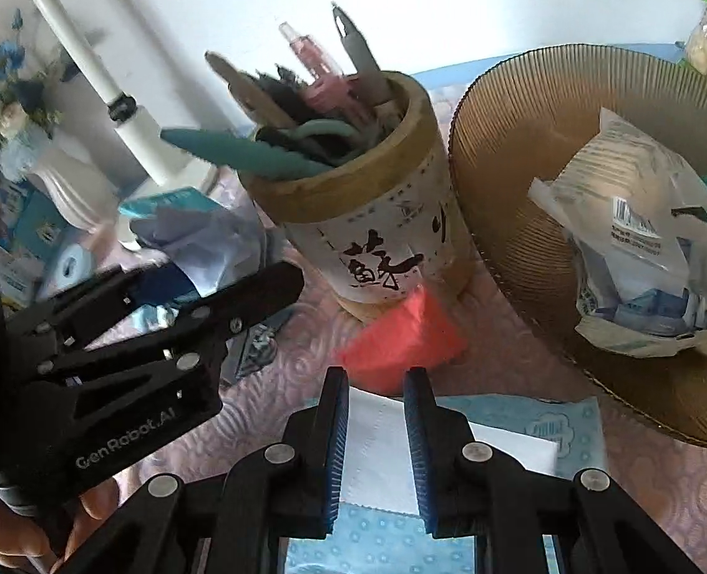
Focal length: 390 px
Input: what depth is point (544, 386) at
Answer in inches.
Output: 6.6in
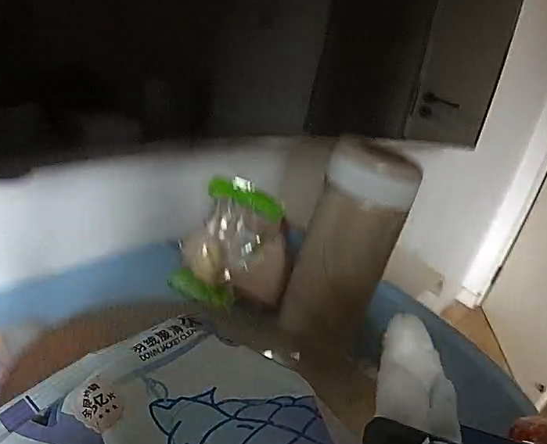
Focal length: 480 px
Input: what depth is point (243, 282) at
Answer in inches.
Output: 18.2in
